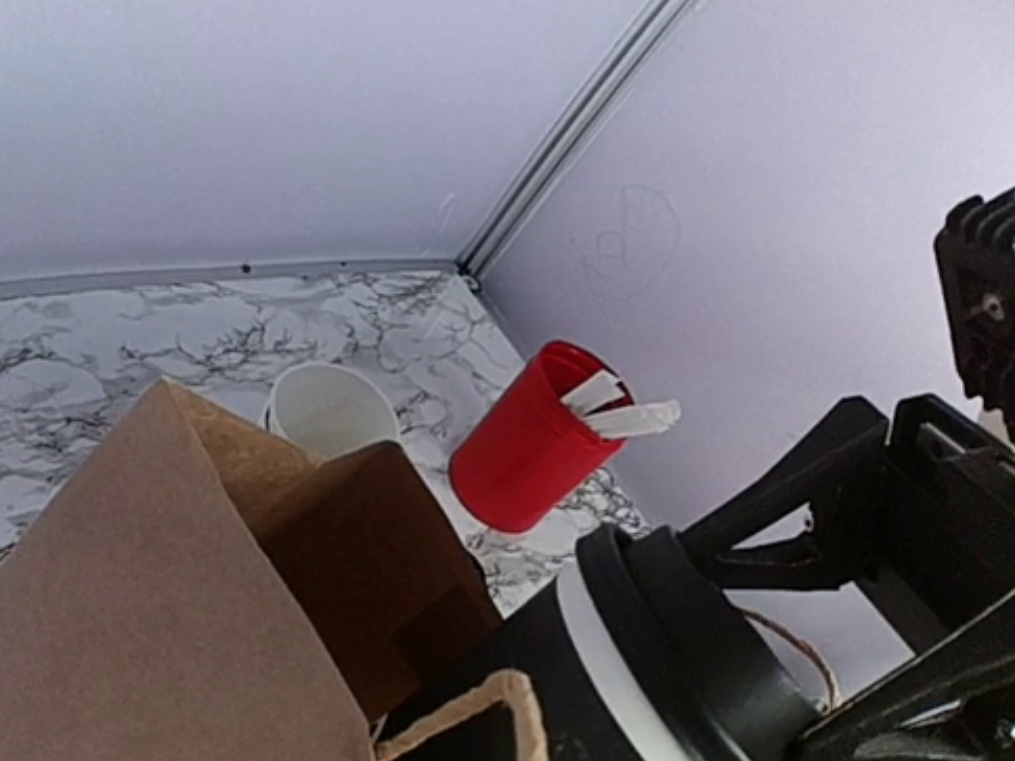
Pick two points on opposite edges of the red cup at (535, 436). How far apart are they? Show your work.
True size ≈ 9.7 cm
Opposite edges: (499, 400), (579, 480)
Size in pixels = √((579 − 499)² + (480 − 400)²) = 113 px
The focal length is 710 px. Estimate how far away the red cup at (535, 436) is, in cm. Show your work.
Distance from the camera = focal length × true size / size in pixels = 710 × 9.7 / 113 = 60.9 cm
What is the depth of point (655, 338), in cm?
83.3
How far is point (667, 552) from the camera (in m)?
0.162
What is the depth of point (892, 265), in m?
0.651
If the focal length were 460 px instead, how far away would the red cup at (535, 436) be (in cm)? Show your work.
Distance from the camera = focal length × true size / size in pixels = 460 × 9.7 / 113 = 39.5 cm
